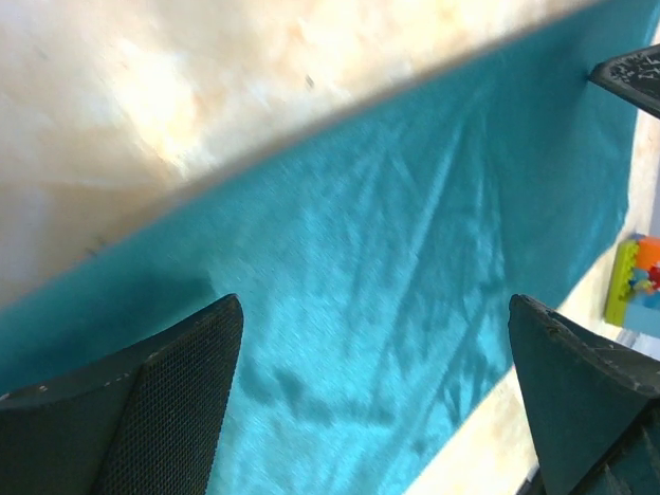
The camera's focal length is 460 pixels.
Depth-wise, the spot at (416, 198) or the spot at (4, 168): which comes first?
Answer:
The spot at (4, 168)
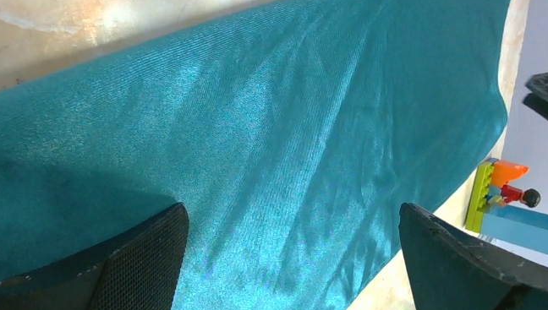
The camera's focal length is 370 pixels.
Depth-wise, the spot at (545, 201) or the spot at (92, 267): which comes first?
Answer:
The spot at (92, 267)
